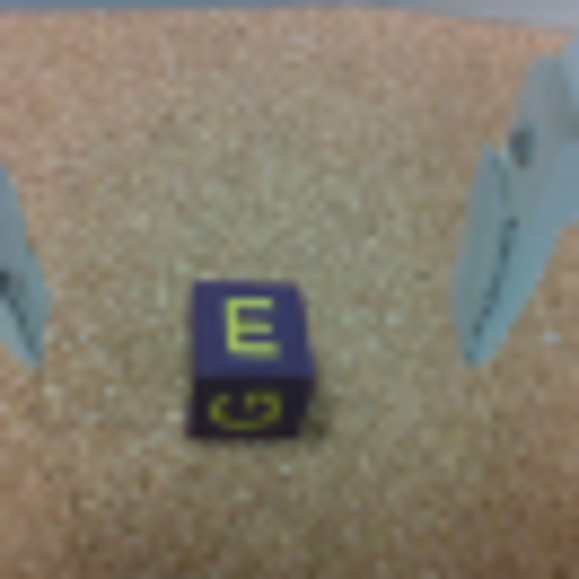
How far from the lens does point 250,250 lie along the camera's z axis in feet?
1.129

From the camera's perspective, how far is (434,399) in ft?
1.022

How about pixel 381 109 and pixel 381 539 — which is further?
pixel 381 109

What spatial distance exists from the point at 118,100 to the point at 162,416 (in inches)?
6.28

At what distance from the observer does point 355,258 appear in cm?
35.0

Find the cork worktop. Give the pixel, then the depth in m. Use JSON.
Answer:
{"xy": [171, 74], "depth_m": 0.408}

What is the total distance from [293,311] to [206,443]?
1.96 inches

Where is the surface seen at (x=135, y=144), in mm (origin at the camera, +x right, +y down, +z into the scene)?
(-62, -58, 373)

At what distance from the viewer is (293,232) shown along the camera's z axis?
1.162 feet

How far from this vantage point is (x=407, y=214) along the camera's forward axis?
1.219ft

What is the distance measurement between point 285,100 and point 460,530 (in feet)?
0.690

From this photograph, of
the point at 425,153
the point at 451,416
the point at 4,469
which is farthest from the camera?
the point at 425,153

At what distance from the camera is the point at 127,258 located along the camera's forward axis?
13.04 inches

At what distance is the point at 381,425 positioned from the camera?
11.84 inches

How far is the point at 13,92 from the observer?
1.253 ft

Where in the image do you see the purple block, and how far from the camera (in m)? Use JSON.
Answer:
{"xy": [250, 355], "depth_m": 0.265}

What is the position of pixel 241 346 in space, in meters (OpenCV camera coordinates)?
(-0.014, 0.017, 0.267)

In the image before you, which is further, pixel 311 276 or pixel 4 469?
pixel 311 276

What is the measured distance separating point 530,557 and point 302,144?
193 mm
